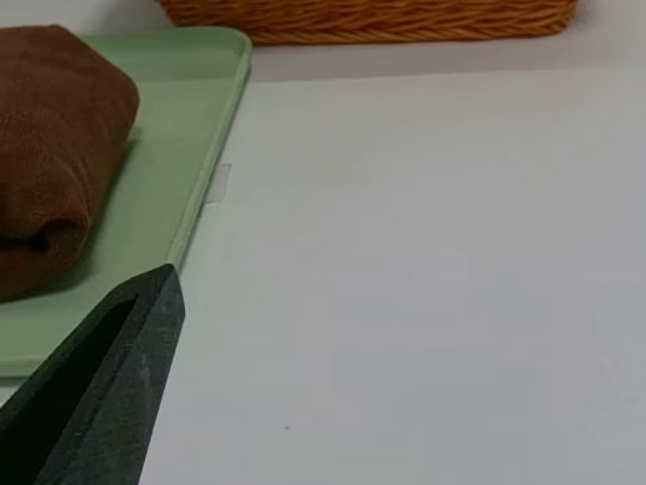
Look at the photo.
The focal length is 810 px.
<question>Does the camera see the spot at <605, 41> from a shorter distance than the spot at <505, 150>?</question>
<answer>No</answer>
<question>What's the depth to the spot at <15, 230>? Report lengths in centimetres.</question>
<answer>Around 29.5 centimeters</answer>
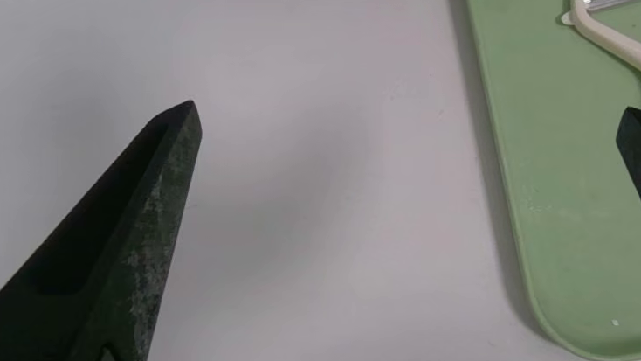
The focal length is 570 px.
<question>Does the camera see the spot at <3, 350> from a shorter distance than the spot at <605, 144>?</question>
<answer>Yes</answer>
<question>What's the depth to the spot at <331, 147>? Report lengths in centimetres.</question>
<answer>Around 27.3 centimeters</answer>
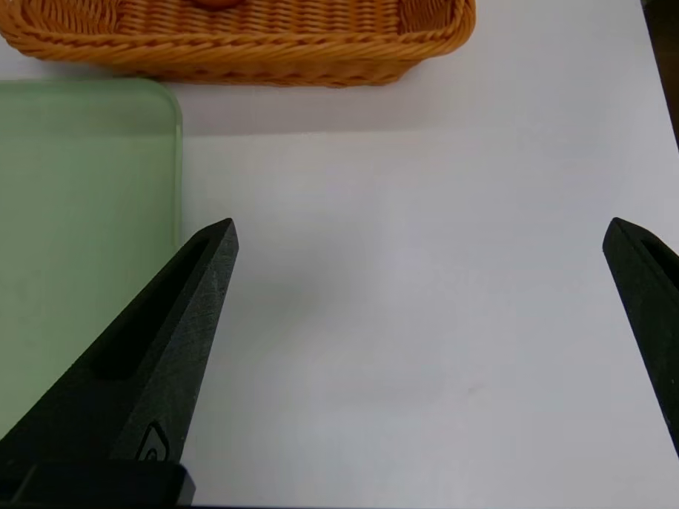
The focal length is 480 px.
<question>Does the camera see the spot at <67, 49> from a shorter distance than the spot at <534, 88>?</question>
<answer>Yes</answer>
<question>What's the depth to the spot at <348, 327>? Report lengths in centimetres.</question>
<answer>Around 34.6 centimeters</answer>
